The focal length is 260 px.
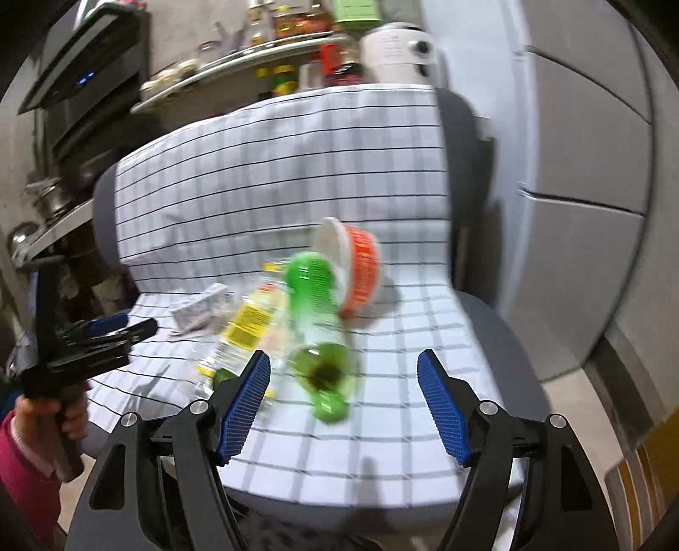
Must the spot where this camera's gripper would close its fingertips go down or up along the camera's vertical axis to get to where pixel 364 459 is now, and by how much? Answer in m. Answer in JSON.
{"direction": "down", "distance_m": 0.115}

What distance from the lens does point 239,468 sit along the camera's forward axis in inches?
7.48

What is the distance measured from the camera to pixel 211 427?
0.07 meters

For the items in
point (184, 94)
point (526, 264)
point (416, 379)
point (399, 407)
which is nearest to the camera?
point (399, 407)

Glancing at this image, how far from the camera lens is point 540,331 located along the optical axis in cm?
51.5

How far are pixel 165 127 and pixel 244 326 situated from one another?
96.7cm

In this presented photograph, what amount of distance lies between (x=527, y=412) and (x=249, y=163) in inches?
20.37

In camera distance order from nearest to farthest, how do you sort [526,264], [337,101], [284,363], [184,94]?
[284,363]
[337,101]
[526,264]
[184,94]

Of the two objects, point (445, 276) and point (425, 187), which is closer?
point (425, 187)

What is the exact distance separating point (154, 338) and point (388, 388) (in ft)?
1.32

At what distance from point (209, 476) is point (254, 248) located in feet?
1.43

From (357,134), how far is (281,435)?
1.386ft

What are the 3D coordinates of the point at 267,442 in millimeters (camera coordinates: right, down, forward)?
(-73, 150, 217)

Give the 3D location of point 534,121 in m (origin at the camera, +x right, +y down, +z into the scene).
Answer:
(0.312, -0.272, 0.270)

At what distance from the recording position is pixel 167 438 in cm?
6.0

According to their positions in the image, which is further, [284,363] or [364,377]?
[284,363]

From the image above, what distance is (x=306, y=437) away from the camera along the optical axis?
221 millimetres

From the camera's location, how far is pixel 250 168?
385 millimetres

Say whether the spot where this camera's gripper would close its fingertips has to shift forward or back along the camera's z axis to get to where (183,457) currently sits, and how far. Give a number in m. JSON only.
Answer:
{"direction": "back", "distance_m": 0.080}

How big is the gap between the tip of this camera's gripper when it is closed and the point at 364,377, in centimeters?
16.6

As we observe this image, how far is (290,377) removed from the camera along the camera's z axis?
290 mm

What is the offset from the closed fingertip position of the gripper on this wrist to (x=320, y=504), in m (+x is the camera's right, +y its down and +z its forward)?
(-0.019, 0.142, 0.032)

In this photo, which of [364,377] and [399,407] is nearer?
[399,407]

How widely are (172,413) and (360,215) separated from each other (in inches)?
15.35

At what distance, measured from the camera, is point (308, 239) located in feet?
1.43

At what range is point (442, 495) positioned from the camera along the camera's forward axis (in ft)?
0.51

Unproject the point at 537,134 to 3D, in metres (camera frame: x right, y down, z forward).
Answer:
(0.317, -0.250, 0.279)
